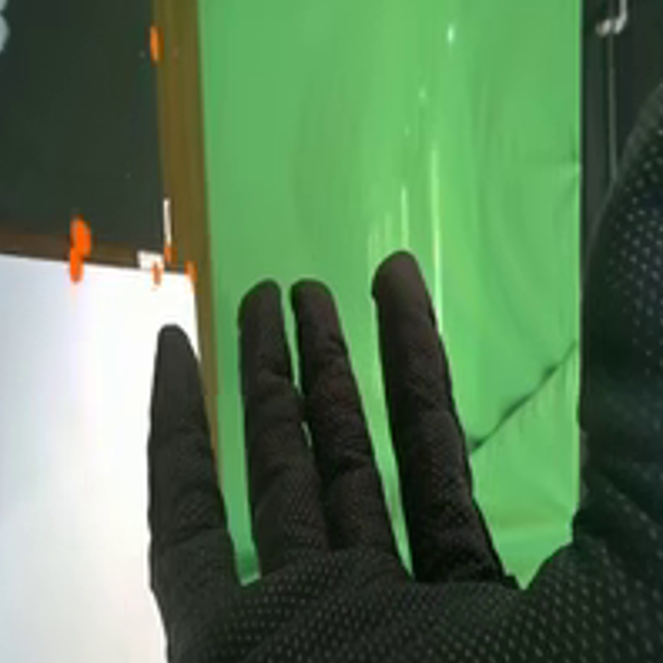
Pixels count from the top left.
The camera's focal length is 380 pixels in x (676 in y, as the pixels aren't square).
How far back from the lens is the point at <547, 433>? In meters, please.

1.7 m from the camera.

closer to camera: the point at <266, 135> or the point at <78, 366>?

It's the point at <78, 366>.

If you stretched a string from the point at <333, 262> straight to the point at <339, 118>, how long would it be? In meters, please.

It comes to 0.3 m.

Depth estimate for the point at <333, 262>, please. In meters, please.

Estimated at 1.3 m.

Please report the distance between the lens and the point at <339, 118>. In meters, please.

The depth is 1.3 m.

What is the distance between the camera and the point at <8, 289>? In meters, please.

About 0.2 m from the camera.

